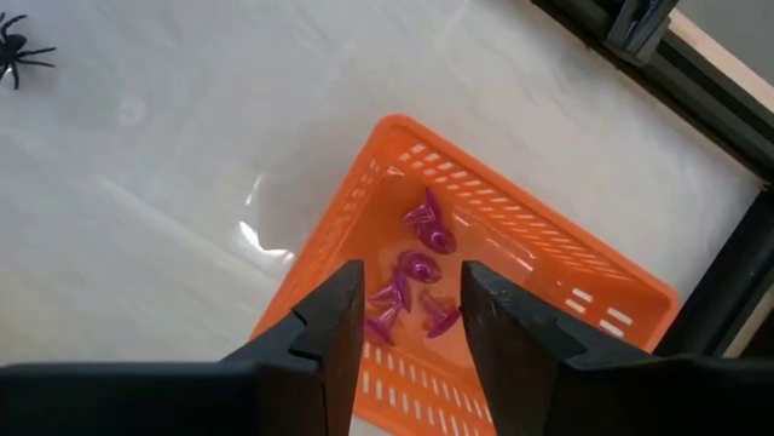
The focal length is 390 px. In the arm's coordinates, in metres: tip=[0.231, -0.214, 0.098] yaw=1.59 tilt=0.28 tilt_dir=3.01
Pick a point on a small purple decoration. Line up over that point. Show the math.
Small purple decoration: pixel (420, 267)
Spot straight below the gripper: (396, 235)
Error right in the image ≈ 0.013 m
Error up in the image ≈ -0.017 m
Image right, in the arm's axes = (cos(yaw), sin(yaw)) = (cos(1.59), sin(1.59)) = (-0.019, 1.000)
Image up, in the arm's axes = (-sin(yaw), cos(yaw)) = (-1.000, -0.019)
Move = error right · image right + error up · image up = 0.013 · (-0.019, 1.000) + (-0.017) · (-1.000, -0.019) = (0.017, 0.013) m
New position = tip + move = (0.231, -0.214) + (0.017, 0.013) = (0.248, -0.201) m
Distance to move = √(0.017² + 0.013²) = 0.021 m
Lined up already (within 0.02 m)? 0.021 ≥ 0.02, so no
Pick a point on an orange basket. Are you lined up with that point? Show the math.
Orange basket: pixel (420, 395)
Spot straight below the gripper: (396, 235)
Error right in the image ≈ 0.011 m
Error up in the image ≈ -0.075 m
Image right, in the arm's axes = (cos(yaw), sin(yaw)) = (cos(1.59), sin(1.59)) = (-0.019, 1.000)
Image up, in the arm's axes = (-sin(yaw), cos(yaw)) = (-1.000, -0.019)
Move = error right · image right + error up · image up = 0.011 · (-0.019, 1.000) + (-0.075) · (-1.000, -0.019) = (0.075, 0.012) m
New position = tip + move = (0.231, -0.214) + (0.075, 0.012) = (0.306, -0.202) m
Distance to move = √(0.075² + 0.012²) = 0.076 m
Lined up (within 0.02 m)? 0.076 ≥ 0.02, so no
